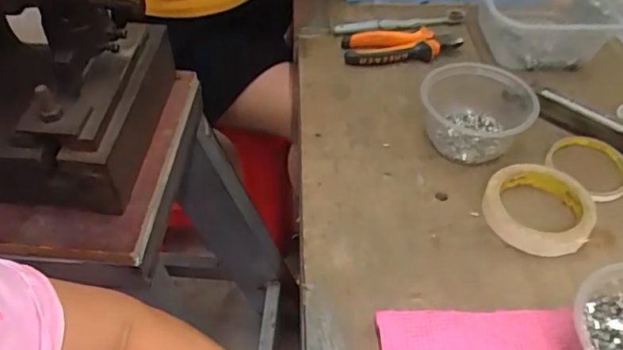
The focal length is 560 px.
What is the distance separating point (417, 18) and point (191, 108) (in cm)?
32.7

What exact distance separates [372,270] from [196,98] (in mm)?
384

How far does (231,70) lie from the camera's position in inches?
40.01

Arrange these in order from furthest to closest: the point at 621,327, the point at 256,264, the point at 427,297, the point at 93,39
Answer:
the point at 256,264 > the point at 93,39 > the point at 427,297 > the point at 621,327

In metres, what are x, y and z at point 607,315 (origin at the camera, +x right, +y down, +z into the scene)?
(0.214, 0.102, 0.401)

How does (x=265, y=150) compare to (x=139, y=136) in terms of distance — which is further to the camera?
(x=265, y=150)

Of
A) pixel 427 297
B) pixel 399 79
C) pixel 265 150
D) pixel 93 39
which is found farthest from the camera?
pixel 265 150

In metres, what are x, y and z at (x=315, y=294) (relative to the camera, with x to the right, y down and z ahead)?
(0.004, 0.102, 0.475)

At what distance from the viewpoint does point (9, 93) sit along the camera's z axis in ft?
1.757

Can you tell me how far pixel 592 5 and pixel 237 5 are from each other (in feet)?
1.856

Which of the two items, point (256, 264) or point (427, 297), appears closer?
point (427, 297)

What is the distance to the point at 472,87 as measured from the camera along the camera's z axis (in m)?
0.604

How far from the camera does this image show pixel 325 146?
594 mm

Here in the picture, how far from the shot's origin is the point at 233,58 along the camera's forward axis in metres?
1.014

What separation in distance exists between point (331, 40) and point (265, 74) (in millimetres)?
148

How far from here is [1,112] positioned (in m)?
0.553

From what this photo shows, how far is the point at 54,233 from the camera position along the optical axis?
0.557 m

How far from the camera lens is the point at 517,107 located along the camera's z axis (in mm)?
622

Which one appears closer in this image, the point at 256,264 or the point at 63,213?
the point at 63,213

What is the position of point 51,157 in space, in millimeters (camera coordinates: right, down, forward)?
(-247, -16, 528)

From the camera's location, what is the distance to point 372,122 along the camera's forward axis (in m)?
0.620

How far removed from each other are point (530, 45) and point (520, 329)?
42.9 centimetres

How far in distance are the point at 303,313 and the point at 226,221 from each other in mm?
479
